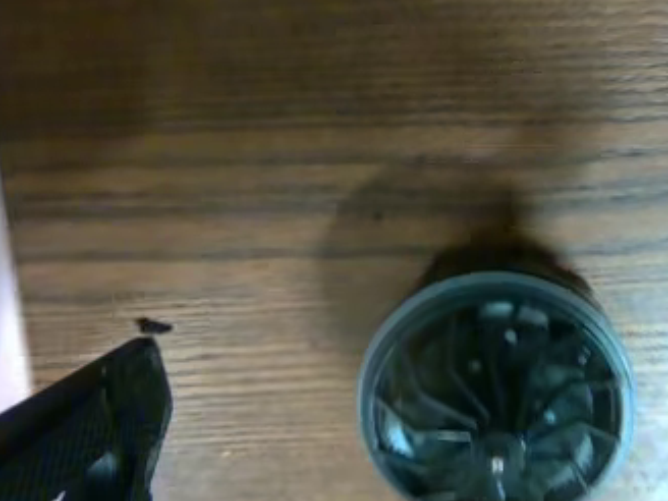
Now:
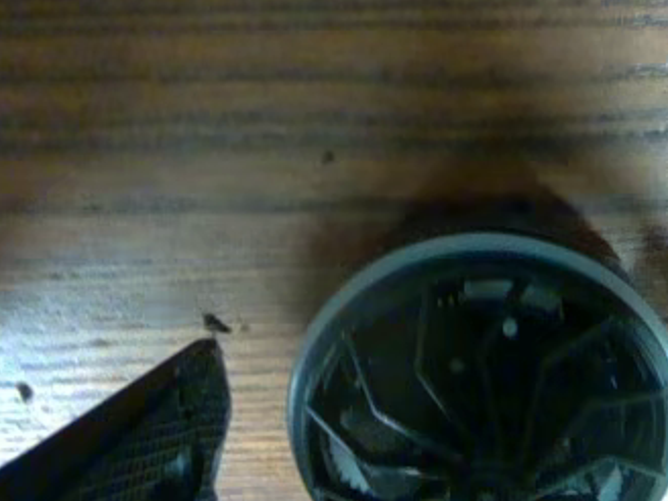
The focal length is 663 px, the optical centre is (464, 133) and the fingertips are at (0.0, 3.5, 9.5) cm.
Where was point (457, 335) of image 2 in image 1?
[475, 344]
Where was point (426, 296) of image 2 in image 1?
[454, 316]
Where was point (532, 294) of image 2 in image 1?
[526, 314]
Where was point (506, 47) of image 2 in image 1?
[508, 139]
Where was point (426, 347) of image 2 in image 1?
[454, 352]
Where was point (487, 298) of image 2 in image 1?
[496, 317]
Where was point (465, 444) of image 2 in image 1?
[481, 417]
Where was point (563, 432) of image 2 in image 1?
[547, 409]
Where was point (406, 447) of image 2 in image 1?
[441, 420]
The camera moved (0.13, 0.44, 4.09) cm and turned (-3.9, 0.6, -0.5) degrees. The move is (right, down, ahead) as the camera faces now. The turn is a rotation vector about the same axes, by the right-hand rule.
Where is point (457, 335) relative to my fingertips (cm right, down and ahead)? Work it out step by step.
In image 1: (475, 344)
Lens distortion: small
Without the rotation = (475, 344) rotated by (3.9, -0.6, 0.5) degrees = (466, 295)
Parallax in y = 295 - 335 = -40 px
Pixels from centre = 295 - 133 = 162 px
Depth = (focal length * move down - pixels from centre * move ahead) / parallax = (663 * 0.44 - 162 * 4.09) / (-40) = (291.72 - 662.58) / (-40) = -370.86 / (-40) = 9.3 cm
Right of the camera = (x - centre x) * depth / focal length = (457 - 464) * 9.3 / 663 = -0.1 cm
Down from the camera = (y - centre y) * depth / focal length = (335 - 133) * 9.3 / 663 = 2.8 cm
From the fingertips = (right, down, depth) - fingertips = (-0.1, 2.8, 9.3) - (0.0, 3.5, 9.5) = (-0.1, -0.7, -0.2) cm
Is that point where the fingertips would close? yes
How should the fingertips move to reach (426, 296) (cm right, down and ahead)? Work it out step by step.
In image 1: (454, 316)
Lens distortion: small
Without the rotation = (454, 316) rotated by (3.9, -0.6, 0.5) degrees = (446, 268)
Parallax in y = 268 - 296 = -28 px
Pixels from centre = 268 - 133 = 135 px
Depth = (focal length * move down - pixels from centre * move ahead) / parallax = (663 * 0.44 - 135 * 4.09) / (-28) = (291.72 - 552.15) / (-28) = -260.43 / (-28) = 9.3 cm
Right of the camera = (x - centre x) * depth / focal length = (426 - 464) * 9.3 / 663 = -0.5 cm
Down from the camera = (y - centre y) * depth / focal length = (296 - 133) * 9.3 / 663 = 2.3 cm
From the fingertips = (right, down, depth) - fingertips = (-0.5, 2.3, 9.3) - (0.0, 3.5, 9.5) = (-0.5, -1.2, -0.2) cm
Is that point where the fingertips would close? maybe
